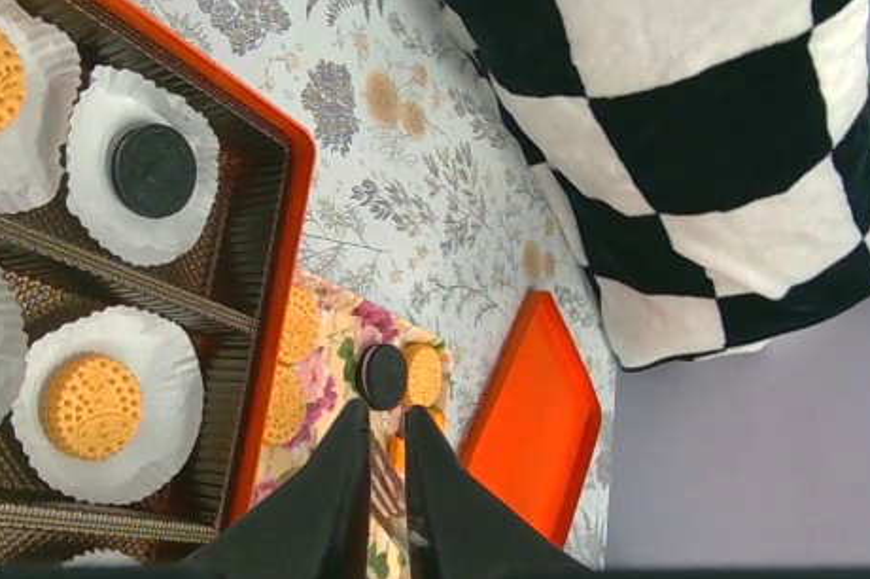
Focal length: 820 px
Query: What horizontal direction, left or right, takes the black cookie at column 148, row 159 to the flowered tray at column 360, row 324 in this picture?
Result: Right
Query: Is the orange cookie at column 422, row 356 to the right of the robot's fingers? Reply YES or NO.
Result: YES
Query: From where the camera sits, is the black cookie at column 148, row 159 farther or closer than the orange cookie at column 422, row 356?
Result: Closer
Query: With the orange cookie at column 422, row 356 as the fixed target, is the black cookie at column 148, row 159 moved down or up in the image?
Result: Down
